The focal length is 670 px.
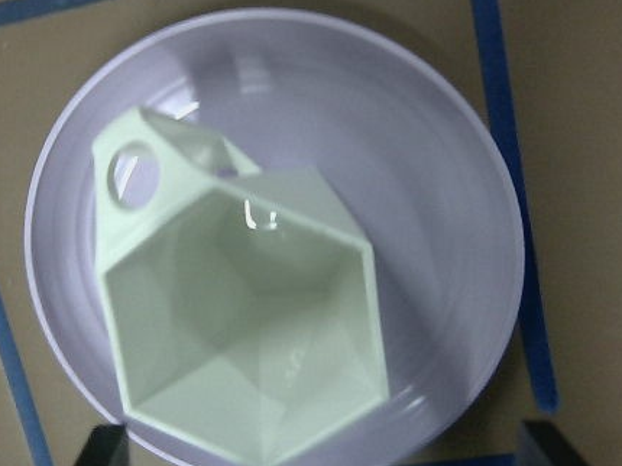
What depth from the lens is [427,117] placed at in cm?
25.9

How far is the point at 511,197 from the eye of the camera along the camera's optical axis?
254 mm

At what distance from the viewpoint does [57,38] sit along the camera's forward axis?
0.272 metres

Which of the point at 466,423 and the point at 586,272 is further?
the point at 466,423

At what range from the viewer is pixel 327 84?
0.863 ft

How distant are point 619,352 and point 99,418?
9.32 inches

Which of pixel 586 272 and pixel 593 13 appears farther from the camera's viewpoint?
pixel 586 272

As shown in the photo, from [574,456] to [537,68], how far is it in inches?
6.69

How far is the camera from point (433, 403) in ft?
0.936

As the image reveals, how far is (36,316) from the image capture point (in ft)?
1.018

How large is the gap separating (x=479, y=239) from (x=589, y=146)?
5.6 centimetres

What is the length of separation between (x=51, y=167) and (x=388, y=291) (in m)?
0.150

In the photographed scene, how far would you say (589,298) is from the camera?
0.286m

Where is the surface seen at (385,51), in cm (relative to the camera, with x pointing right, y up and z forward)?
(2.7, 6.7, 24.4)

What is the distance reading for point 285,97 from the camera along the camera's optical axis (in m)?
0.268

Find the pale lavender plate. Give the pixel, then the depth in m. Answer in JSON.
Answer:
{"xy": [415, 133], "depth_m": 0.264}

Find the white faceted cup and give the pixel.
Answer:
(242, 322)

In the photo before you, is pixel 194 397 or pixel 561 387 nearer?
pixel 194 397

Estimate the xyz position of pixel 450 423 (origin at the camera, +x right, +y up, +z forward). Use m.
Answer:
(0.056, -0.076, 0.277)
